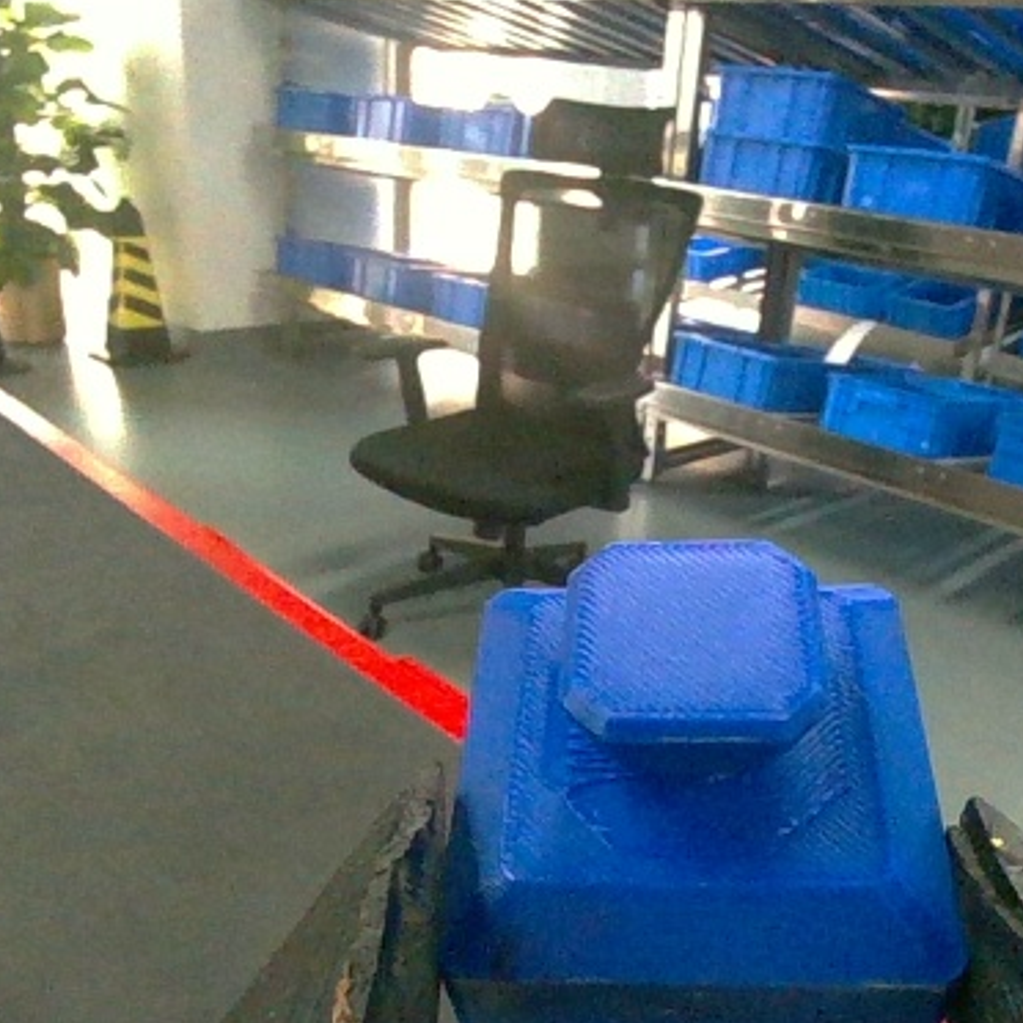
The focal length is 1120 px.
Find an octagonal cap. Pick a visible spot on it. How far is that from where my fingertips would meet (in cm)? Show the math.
Where the fingertips would meet: pixel (700, 842), depth ≈ 10.0 cm
Octagonal cap: pixel (691, 636), depth ≈ 8.7 cm
Ahead = object depth − fingertip depth = 8.7 − 10.0 = -1.3 cm
Right of the fingertips ≈ -0.2 cm
Down from the fingertips ≈ -1.9 cm
Total distance = √(ahead² + right² + down²) = √((-1.3)² + (-0.2)² + (-1.9)²) = 2.3 cm
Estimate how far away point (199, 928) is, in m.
0.47
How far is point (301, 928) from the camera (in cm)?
7.8
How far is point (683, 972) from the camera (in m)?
0.09
